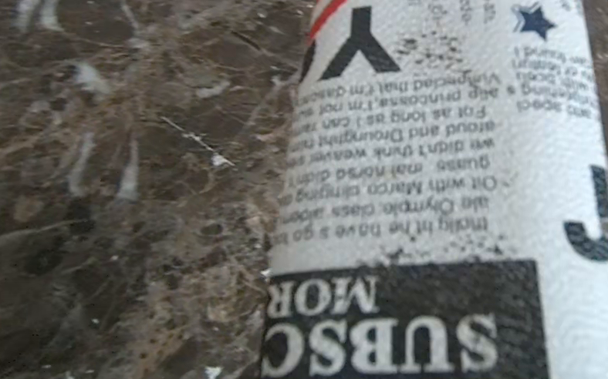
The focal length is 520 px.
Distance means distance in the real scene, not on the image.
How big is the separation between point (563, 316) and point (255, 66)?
0.211m

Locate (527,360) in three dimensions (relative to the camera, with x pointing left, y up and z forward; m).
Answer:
(-0.032, -0.023, 0.074)

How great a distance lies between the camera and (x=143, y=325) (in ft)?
0.708

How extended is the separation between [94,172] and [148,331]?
6.0 centimetres

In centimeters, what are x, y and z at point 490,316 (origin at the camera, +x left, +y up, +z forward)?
(-2.8, -1.8, 7.7)

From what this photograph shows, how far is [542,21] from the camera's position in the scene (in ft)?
0.297

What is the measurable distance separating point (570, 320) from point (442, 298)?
20mm

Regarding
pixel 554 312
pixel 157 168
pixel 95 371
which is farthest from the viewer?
pixel 157 168

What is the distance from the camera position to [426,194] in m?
0.084

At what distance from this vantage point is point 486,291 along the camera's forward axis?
0.255ft

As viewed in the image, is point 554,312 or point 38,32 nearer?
point 554,312

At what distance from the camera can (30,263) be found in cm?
21.2

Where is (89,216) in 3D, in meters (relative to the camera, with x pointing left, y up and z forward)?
(0.074, -0.007, 0.221)

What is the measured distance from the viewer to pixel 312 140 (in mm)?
97

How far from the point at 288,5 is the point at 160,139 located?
97mm

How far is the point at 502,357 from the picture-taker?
0.075 metres

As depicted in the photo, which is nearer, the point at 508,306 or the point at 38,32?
the point at 508,306

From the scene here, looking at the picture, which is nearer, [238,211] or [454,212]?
[454,212]

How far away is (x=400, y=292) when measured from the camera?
81 mm

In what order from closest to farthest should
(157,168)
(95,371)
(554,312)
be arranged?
(554,312), (95,371), (157,168)

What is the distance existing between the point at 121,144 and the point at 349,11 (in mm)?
152

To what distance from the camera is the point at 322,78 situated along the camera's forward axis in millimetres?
100

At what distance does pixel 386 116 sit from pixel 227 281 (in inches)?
5.92
